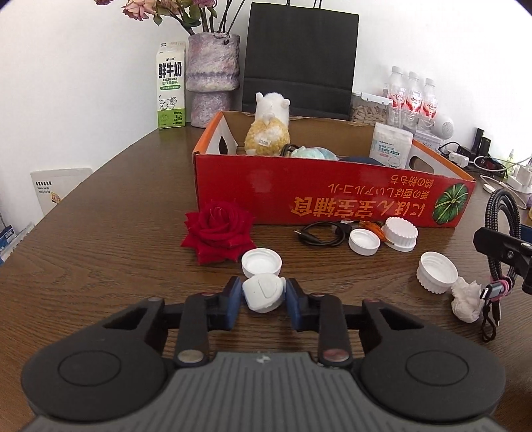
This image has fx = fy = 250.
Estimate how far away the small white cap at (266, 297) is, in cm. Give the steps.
Physical size ≈ 2.6 cm
Edge pixels: (260, 273), (270, 311)
Size in the image = √((270 - 260)² + (311 - 273)²) = 39 px
Depth = focal length × physical size / size in the image = 250 × 2.6 / 39 = 16.7 cm
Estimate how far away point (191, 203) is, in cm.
26.8
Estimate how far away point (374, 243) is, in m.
0.211
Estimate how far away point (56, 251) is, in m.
0.183
